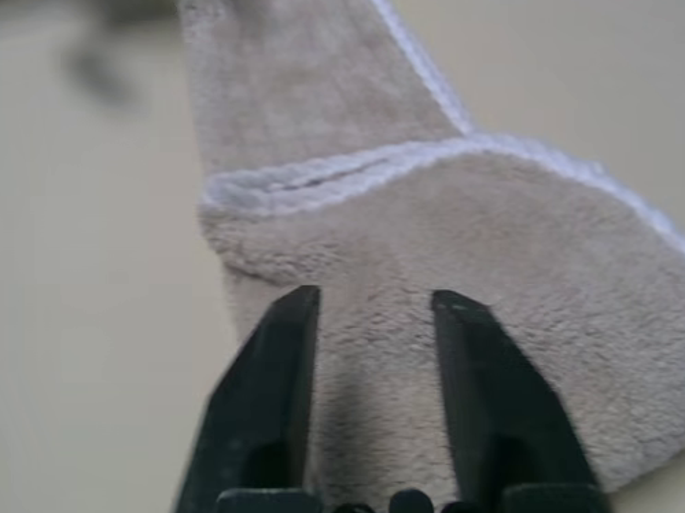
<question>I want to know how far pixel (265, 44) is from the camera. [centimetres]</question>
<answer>28.5</answer>
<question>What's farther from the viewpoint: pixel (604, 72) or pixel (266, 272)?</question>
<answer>pixel (604, 72)</answer>
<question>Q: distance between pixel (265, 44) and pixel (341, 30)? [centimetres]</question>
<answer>4.2</answer>
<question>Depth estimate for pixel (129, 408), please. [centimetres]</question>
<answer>16.3</answer>
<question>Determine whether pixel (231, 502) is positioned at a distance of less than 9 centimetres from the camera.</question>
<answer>yep</answer>
